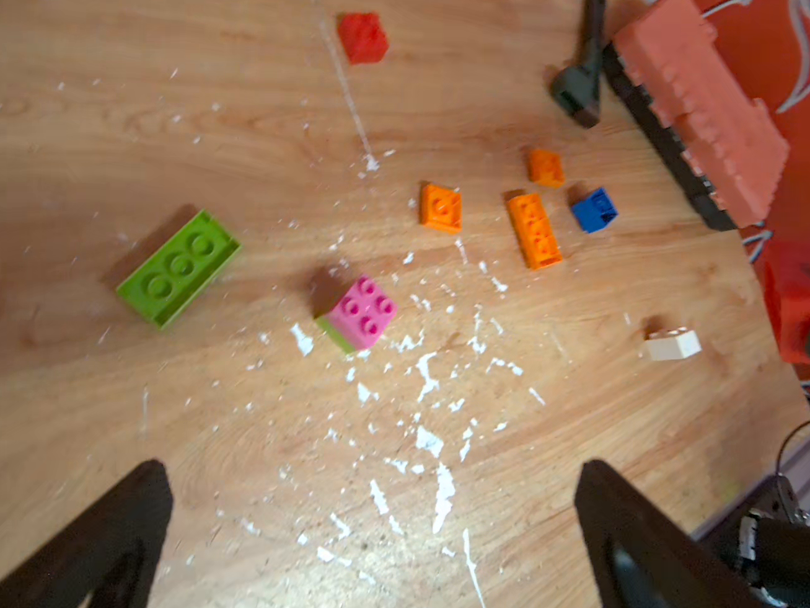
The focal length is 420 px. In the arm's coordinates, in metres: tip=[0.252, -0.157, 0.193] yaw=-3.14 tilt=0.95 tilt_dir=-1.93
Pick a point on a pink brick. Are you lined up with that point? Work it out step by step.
Pink brick: at (361, 311)
Spot straight below the gripper: (236, 451)
Offset right in the picture: about 0.057 m
Offset up in the picture: about 0.073 m
Picture right, in the arm's axes = (cos(yaw), sin(yaw)) = (cos(-3.14), sin(-3.14)) = (-1.000, -0.002)
Picture up, in the arm's axes = (-sin(yaw), cos(yaw)) = (0.002, -1.000)
Move = offset right * picture right + offset up * picture up = 0.057 * (-1.000, -0.002) + 0.073 * (0.002, -1.000) = (-0.057, -0.073) m
Target = tip + move = (0.252, -0.157) + (-0.057, -0.073) = (0.195, -0.230) m
Length of the move = sqrt((-0.057)^2 + (-0.073)^2) = 0.093 m
Lined up (within 0.02 m)? 0.093 >= 0.02, so no
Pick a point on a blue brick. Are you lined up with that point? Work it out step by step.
Blue brick: at (594, 210)
Spot straight below the gripper: (236, 451)
Offset right in the picture: about 0.309 m
Offset up in the picture: about 0.196 m
Picture right, in the arm's axes = (cos(yaw), sin(yaw)) = (cos(-3.14), sin(-3.14)) = (-1.000, -0.002)
Picture up, in the arm's axes = (-sin(yaw), cos(yaw)) = (0.002, -1.000)
Move = offset right * picture right + offset up * picture up = 0.309 * (-1.000, -0.002) + 0.196 * (0.002, -1.000) = (-0.309, -0.197) m
Target = tip + move = (0.252, -0.157) + (-0.309, -0.197) = (-0.057, -0.354) m
Length of the move = sqrt((-0.309)^2 + (-0.197)^2) = 0.366 m
Lined up (within 0.02 m)? 0.366 >= 0.02, so no
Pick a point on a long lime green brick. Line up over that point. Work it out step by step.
Long lime green brick: at (178, 269)
Spot straight below the gripper: (236, 451)
Offset right in the picture: about -0.046 m
Offset up in the picture: about 0.091 m
Picture right, in the arm's axes = (cos(yaw), sin(yaw)) = (cos(-3.14), sin(-3.14)) = (-1.000, -0.002)
Picture up, in the arm's axes = (-sin(yaw), cos(yaw)) = (0.002, -1.000)
Move = offset right * picture right + offset up * picture up = -0.046 * (-1.000, -0.002) + 0.091 * (0.002, -1.000) = (0.046, -0.091) m
Target = tip + move = (0.252, -0.157) + (0.046, -0.091) = (0.298, -0.248) m
Length of the move = sqrt(0.046^2 + (-0.091)^2) = 0.102 m
Lined up before moving (within 0.02 m)? 0.102 >= 0.02, so no
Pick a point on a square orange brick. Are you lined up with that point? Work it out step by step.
Square orange brick: at (441, 207)
Spot straight below the gripper: (236, 451)
Offset right in the picture: about 0.138 m
Offset up in the picture: about 0.168 m
Picture right, in the arm's axes = (cos(yaw), sin(yaw)) = (cos(-3.14), sin(-3.14)) = (-1.000, -0.002)
Picture up, in the arm's axes = (-sin(yaw), cos(yaw)) = (0.002, -1.000)
Move = offset right * picture right + offset up * picture up = 0.138 * (-1.000, -0.002) + 0.168 * (0.002, -1.000) = (-0.138, -0.168) m
Target = tip + move = (0.252, -0.157) + (-0.138, -0.168) = (0.114, -0.325) m
Length of the move = sqrt((-0.138)^2 + (-0.168)^2) = 0.217 m
Lined up (within 0.02 m)? 0.217 >= 0.02, so no
